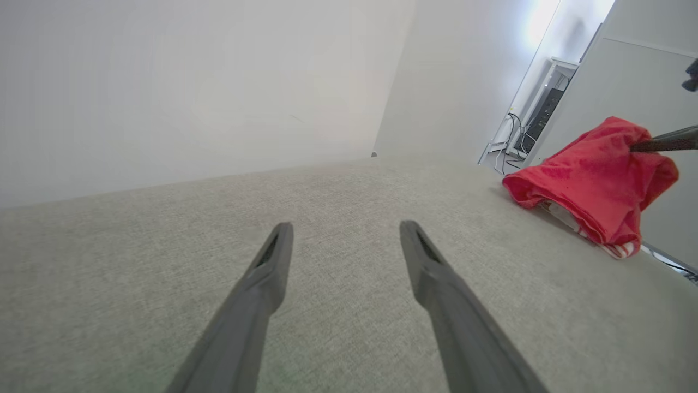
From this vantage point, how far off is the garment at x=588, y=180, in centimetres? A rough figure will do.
35 cm

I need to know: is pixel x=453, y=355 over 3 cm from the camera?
Yes

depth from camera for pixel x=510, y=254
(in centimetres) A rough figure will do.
24 cm

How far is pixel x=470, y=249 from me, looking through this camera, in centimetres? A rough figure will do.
23 cm

